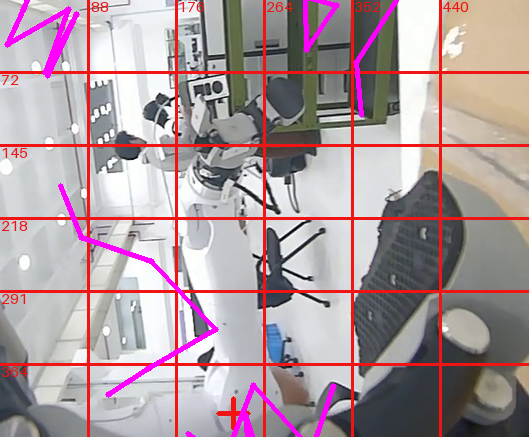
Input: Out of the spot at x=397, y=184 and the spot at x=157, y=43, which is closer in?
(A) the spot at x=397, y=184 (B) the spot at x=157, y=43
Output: (A)
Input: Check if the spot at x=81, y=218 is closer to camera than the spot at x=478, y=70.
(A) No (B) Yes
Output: (A)
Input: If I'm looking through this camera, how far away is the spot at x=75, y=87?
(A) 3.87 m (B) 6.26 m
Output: (B)
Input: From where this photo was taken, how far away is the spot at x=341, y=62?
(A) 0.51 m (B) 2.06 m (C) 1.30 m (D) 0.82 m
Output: (B)
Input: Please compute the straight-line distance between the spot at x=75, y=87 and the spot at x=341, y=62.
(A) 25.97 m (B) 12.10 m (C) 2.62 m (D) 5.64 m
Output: (D)
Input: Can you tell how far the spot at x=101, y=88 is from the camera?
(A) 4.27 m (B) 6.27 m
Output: (B)
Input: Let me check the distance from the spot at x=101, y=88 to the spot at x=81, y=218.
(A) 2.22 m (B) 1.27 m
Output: (A)
